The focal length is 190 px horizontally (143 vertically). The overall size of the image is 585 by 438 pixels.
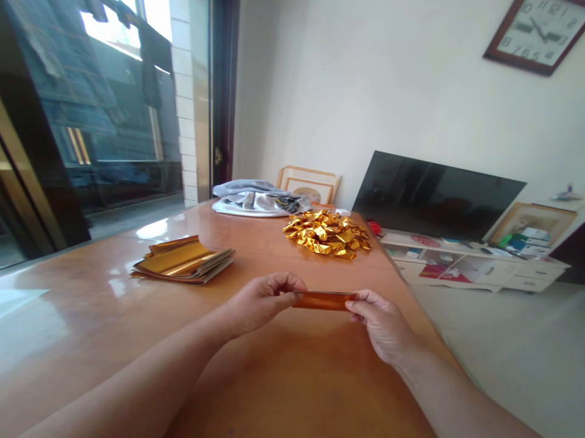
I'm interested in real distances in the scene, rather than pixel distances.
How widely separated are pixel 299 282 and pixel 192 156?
1483mm

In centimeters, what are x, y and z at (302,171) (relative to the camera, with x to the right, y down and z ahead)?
(9.6, -51.5, 162.3)

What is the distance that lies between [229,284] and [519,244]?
100.72 inches

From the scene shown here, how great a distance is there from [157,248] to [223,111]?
47.19 inches

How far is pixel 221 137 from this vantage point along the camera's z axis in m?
1.355

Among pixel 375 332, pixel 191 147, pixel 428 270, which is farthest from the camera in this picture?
pixel 428 270

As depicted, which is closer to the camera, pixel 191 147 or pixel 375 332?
pixel 375 332

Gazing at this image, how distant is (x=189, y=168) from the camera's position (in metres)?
1.530

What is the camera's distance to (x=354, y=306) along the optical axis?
283mm

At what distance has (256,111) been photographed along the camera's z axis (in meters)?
1.554

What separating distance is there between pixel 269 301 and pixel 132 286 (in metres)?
0.319

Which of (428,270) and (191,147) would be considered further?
(428,270)

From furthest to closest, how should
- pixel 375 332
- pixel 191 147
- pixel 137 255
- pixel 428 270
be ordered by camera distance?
pixel 428 270
pixel 191 147
pixel 137 255
pixel 375 332

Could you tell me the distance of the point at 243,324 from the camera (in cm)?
24.7

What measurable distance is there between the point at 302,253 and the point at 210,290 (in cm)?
30.8

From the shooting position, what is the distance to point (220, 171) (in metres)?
1.472

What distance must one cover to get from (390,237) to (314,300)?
135.2 centimetres

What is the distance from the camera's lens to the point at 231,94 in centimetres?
123.2

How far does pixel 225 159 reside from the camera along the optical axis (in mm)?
1442

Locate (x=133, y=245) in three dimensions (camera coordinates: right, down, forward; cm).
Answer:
(-39.0, 9.2, 59.1)

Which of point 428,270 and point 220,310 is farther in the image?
point 428,270

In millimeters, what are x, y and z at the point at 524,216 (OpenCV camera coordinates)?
(2240, -39, 1467)

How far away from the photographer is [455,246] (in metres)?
1.433
